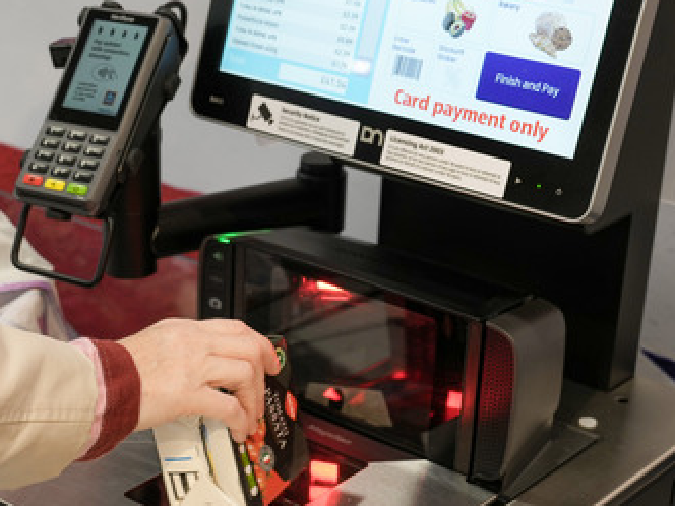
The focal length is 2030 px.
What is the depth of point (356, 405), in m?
1.98
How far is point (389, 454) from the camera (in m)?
1.94
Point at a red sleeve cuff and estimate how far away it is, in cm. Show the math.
Position in the image: (116, 397)
Edges: (110, 450), (118, 344)
Size in pixels = √((118 − 110)² + (450 − 344)²) = 106 px
Actual size ≈ 8.5 cm
Distance = focal length × actual size ÷ size in pixels = 2030 × 8.5 ÷ 106 = 162.8 cm
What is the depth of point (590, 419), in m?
1.99
